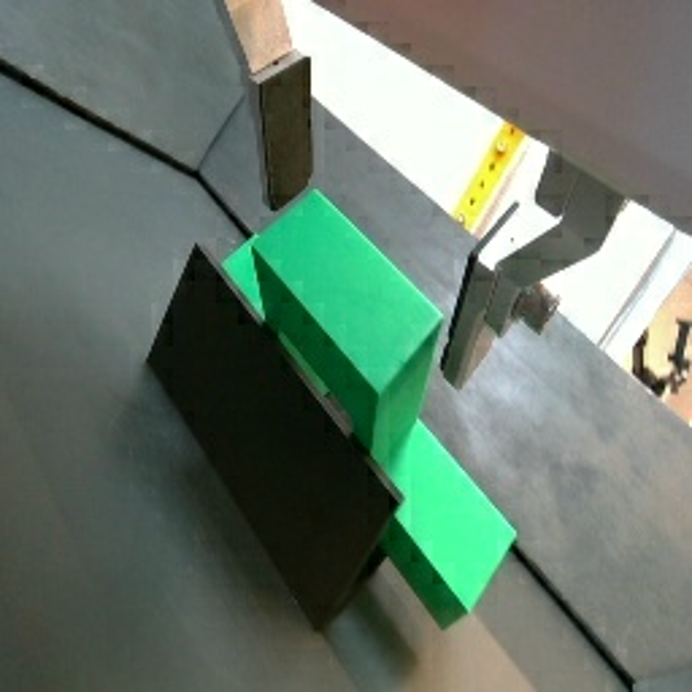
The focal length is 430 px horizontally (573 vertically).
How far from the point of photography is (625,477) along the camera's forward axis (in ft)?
1.19

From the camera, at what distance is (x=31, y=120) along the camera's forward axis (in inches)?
12.04

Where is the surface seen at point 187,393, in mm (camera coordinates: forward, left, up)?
(184, 65, -14)

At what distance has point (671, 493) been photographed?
0.36 meters

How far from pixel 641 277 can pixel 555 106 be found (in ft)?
1.65

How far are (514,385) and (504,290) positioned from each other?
0.32 meters

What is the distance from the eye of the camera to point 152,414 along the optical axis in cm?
17.3

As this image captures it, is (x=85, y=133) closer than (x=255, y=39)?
No

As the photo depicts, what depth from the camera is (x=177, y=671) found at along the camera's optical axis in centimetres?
11.1

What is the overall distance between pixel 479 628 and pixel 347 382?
155 millimetres

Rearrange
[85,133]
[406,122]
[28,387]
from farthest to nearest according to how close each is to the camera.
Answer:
[406,122]
[85,133]
[28,387]

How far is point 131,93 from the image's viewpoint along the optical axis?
42.3cm

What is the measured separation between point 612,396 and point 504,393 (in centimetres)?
10.6

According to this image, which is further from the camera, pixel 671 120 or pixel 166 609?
pixel 166 609

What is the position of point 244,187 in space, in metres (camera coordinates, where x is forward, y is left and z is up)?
(0.497, 0.110, 0.142)

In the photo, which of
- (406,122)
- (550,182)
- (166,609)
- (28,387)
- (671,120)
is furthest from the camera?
(406,122)

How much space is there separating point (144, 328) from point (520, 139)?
1.542 feet

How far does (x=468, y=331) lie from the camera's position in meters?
0.11

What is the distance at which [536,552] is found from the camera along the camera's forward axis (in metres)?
0.33

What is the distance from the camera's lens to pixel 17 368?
0.476 ft

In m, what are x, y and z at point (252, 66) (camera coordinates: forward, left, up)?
(0.133, 0.027, 0.067)

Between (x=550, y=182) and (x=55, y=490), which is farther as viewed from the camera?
(x=55, y=490)

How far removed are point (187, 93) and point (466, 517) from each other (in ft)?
1.58
